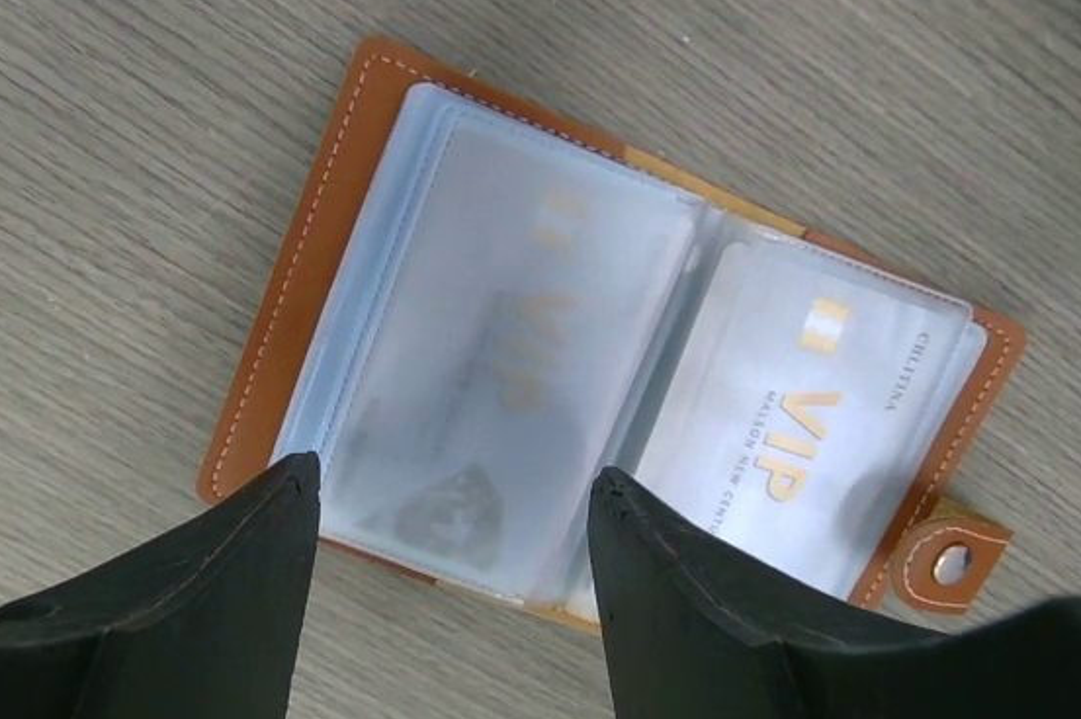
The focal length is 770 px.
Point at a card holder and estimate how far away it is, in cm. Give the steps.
Location: (485, 356)
Edge pixels: (279, 263), (1007, 537)
Apparent size = sqrt((1007 - 279)^2 + (537 - 263)^2) = 778 px
Physical size: about 16.5 cm
Distance from the camera = focal length * physical size / apparent size = 770 * 16.5 / 778 = 16.3 cm
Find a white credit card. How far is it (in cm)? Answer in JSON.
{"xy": [823, 370], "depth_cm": 16.5}
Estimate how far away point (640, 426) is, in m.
0.166
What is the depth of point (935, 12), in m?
0.157
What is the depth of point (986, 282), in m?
0.169
